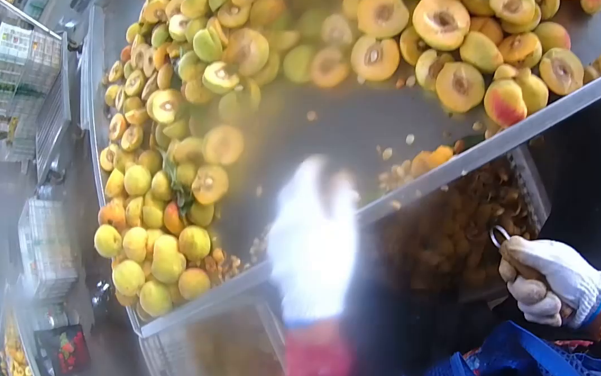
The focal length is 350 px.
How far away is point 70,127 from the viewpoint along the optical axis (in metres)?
1.737

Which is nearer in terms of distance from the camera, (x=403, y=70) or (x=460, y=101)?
(x=460, y=101)

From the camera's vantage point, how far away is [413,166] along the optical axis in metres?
0.418

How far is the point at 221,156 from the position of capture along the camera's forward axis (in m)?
0.551

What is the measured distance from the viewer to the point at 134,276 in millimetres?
564

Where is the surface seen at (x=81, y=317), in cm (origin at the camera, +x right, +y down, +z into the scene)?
(-140.9, 76.0, 173.3)

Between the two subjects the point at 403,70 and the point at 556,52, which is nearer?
the point at 556,52

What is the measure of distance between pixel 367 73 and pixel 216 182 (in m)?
0.291

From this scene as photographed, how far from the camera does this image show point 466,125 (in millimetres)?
406

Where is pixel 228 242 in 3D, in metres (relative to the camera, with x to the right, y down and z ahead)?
(-0.123, 0.089, 0.565)

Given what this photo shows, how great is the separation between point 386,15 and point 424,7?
5.5 centimetres

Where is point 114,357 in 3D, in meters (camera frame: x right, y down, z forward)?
(-1.058, 0.889, 1.529)

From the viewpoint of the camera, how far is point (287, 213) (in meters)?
0.331

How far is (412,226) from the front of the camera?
0.606 m

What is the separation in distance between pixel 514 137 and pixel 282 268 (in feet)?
0.937

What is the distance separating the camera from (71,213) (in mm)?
1853

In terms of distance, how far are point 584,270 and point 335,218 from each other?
26.9 cm

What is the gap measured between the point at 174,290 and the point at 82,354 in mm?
1755

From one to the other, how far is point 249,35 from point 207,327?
2.841 ft

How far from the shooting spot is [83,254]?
5.582 ft
